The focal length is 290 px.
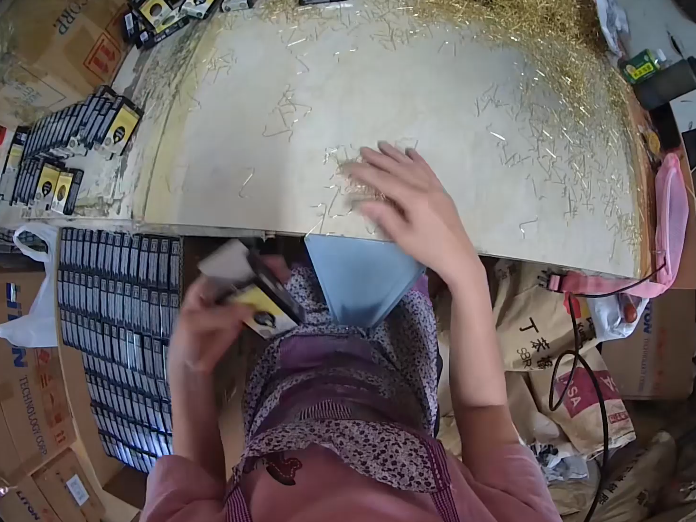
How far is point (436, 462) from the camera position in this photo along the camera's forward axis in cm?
21.0

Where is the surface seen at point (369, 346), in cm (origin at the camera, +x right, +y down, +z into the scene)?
(3.7, 14.8, 49.0)

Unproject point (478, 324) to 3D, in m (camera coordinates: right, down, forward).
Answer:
(0.137, 0.066, 0.282)

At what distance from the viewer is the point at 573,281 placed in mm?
453

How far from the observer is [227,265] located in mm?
234

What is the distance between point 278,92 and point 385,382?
0.427m

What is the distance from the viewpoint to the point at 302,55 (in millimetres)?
319

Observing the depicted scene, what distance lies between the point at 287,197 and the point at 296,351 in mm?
253

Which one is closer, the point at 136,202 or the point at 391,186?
the point at 391,186

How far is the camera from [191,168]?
1.015 ft

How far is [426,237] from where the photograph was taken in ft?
0.879

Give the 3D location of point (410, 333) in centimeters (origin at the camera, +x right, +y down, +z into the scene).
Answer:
(11.3, 12.9, 50.6)

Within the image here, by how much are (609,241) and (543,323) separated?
0.273 metres

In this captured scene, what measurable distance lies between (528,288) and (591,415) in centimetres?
47.1

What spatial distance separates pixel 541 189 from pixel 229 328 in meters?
0.418

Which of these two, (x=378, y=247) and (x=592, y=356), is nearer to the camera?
(x=378, y=247)

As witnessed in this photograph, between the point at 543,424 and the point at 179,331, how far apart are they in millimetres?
975

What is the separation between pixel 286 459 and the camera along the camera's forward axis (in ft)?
0.684

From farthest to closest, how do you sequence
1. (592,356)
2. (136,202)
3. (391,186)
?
(592,356) → (136,202) → (391,186)

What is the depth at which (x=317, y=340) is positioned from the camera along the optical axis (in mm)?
475

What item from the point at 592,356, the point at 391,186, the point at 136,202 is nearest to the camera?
the point at 391,186

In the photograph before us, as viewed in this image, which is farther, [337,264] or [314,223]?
[337,264]

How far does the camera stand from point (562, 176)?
0.327 metres
